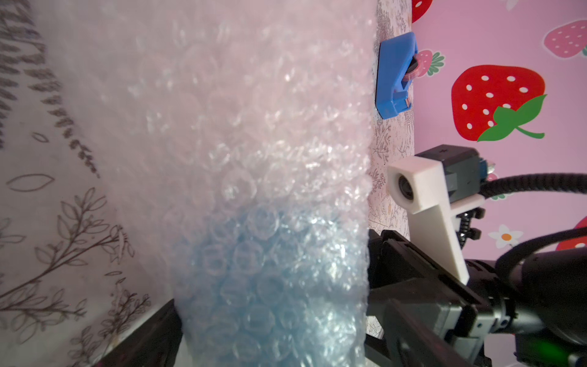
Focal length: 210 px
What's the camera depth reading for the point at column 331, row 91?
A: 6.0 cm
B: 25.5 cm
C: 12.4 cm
A
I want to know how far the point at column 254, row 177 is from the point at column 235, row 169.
0.6 cm
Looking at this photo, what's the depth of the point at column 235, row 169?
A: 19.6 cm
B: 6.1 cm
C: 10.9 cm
B
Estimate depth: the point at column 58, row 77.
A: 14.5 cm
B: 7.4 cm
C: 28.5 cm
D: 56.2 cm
B
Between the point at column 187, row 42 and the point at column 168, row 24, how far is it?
0.7 cm
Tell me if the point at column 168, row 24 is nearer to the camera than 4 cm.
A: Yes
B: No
B
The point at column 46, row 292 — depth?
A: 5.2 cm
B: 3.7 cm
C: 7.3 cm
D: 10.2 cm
C
